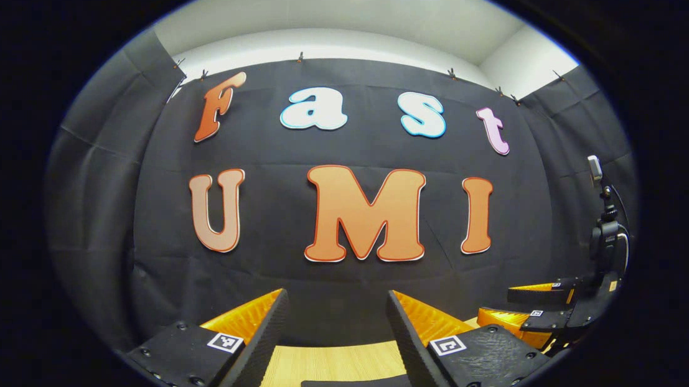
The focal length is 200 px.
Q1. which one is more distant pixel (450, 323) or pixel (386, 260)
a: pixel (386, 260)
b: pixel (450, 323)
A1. a

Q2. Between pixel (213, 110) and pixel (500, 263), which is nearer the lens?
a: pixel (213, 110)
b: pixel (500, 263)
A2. b

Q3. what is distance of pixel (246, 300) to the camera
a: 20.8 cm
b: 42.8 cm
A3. b

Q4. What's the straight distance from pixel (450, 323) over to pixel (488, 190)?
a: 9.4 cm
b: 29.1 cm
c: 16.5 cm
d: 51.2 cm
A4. d

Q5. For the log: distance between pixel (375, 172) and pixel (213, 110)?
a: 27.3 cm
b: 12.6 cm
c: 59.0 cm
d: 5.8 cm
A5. c

